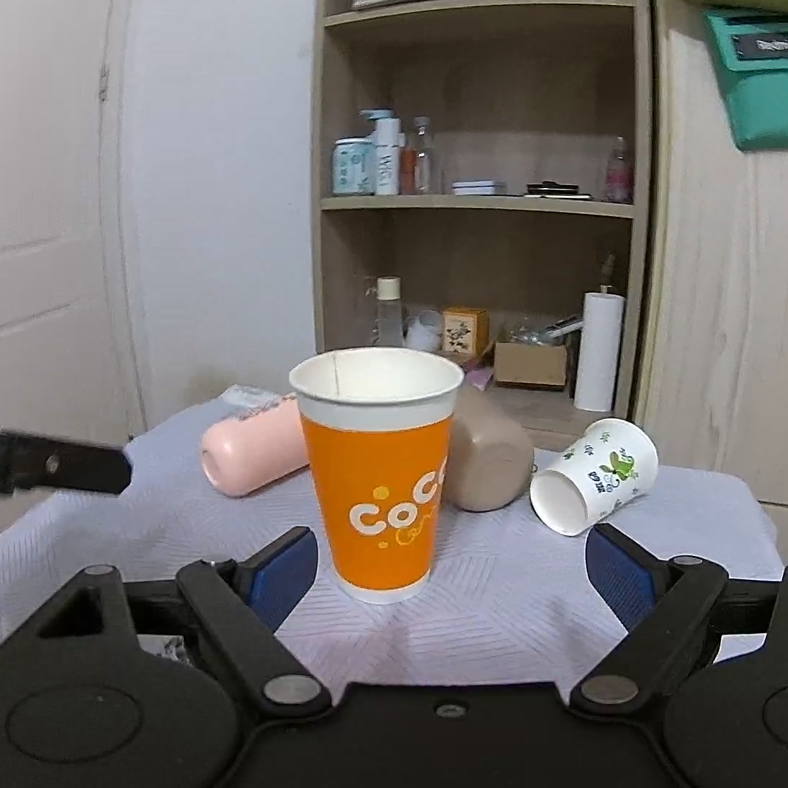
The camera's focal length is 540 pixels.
Question: Is it true that the white floral cup at (592, 477) is anywhere but the right half of the image?
1: no 2: yes
Answer: 1

Question: If the white floral cup at (592, 477) were nudged slightly to the right from the camera's view, would the white floral cup at (592, 477) and the orange paper cup at (383, 482) end up further apart or closer together?
1: further apart 2: closer together
Answer: 1

